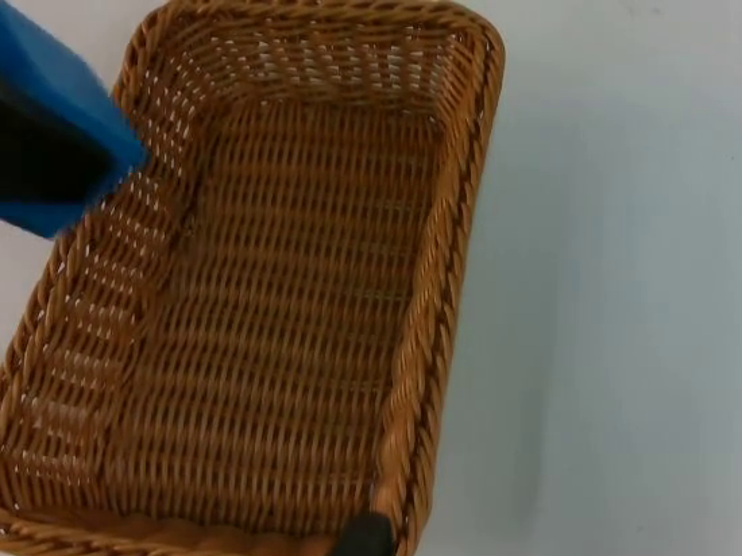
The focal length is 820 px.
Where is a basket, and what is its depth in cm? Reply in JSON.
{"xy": [433, 338], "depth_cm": 35.1}
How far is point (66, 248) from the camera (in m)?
0.380
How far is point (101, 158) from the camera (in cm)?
25.2
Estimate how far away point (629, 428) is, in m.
0.398
